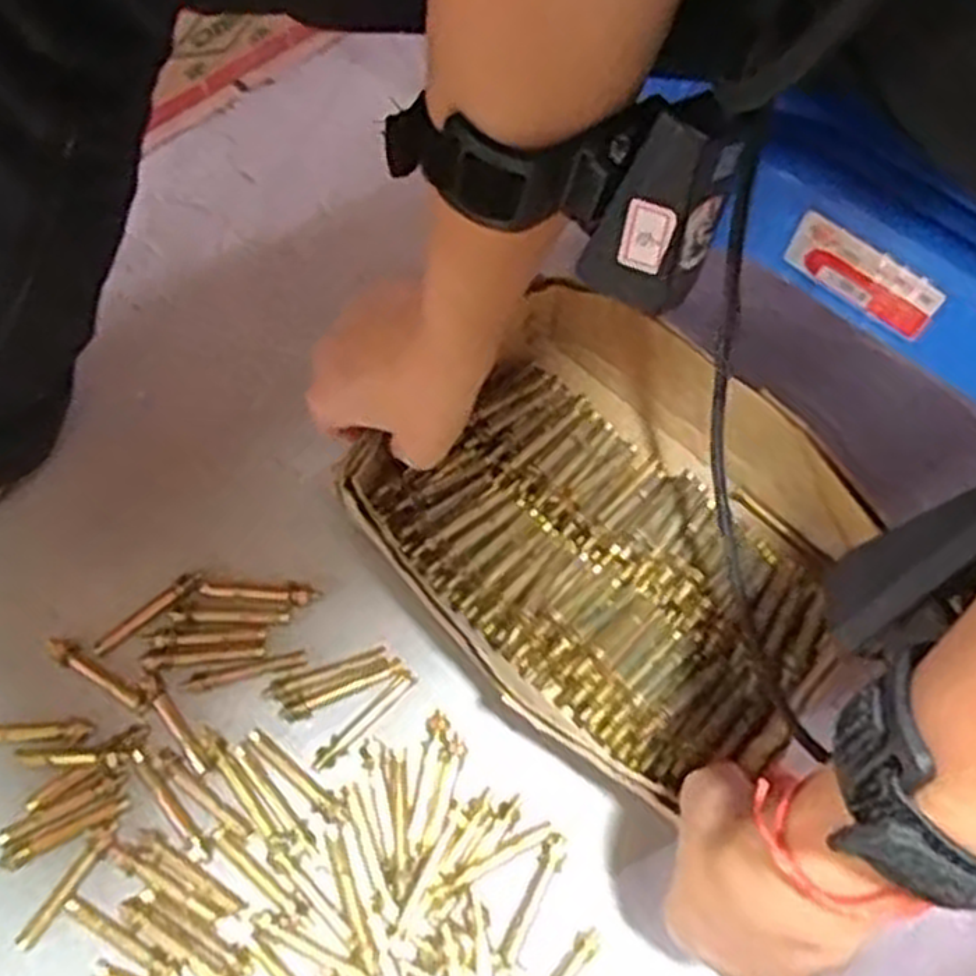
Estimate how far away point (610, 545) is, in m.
0.466
